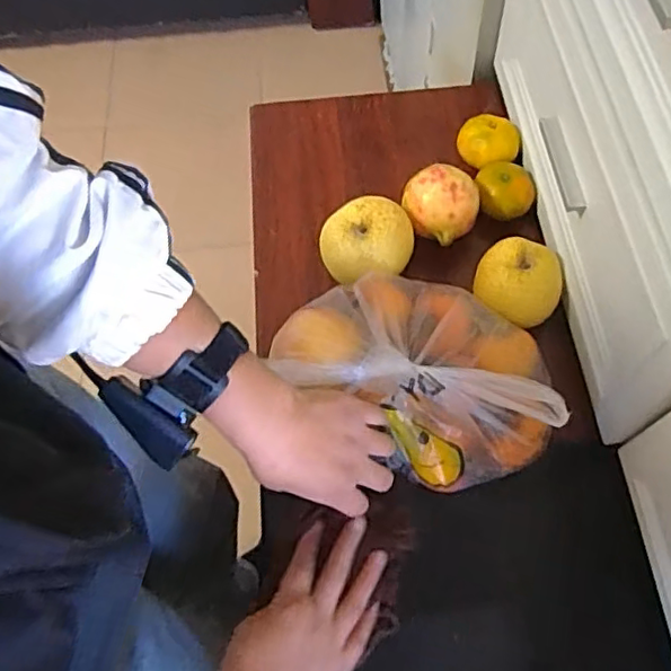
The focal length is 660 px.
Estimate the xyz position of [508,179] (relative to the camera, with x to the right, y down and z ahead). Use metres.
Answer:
(0.181, -0.163, 0.652)

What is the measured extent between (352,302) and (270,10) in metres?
1.413

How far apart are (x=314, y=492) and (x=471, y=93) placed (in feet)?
1.692

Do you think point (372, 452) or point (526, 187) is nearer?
point (372, 452)

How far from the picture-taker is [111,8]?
1723 mm

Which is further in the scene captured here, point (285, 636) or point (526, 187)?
point (526, 187)

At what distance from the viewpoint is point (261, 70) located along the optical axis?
1.854 metres

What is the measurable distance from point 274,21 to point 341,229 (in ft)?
4.539

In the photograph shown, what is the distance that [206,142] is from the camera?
1.932 metres

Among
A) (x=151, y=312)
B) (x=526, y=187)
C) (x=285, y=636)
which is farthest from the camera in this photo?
(x=526, y=187)

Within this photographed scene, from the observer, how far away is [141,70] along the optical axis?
185.3cm

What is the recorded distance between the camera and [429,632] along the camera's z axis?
1.828 ft

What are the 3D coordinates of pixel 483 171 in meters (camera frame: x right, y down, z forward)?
(0.158, -0.175, 0.668)

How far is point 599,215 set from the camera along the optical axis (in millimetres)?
539

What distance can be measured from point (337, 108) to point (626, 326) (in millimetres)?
433

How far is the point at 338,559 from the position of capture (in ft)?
1.800

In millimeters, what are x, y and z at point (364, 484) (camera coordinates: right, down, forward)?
(26, 114, 532)

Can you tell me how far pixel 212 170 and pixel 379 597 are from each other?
1603mm

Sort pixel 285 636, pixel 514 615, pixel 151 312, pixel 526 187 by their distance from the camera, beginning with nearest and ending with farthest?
pixel 151 312
pixel 285 636
pixel 514 615
pixel 526 187

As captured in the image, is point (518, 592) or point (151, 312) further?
point (518, 592)

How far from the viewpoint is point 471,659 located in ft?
1.809

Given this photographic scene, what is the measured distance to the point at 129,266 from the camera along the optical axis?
39.1cm

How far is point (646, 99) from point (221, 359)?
0.340 meters
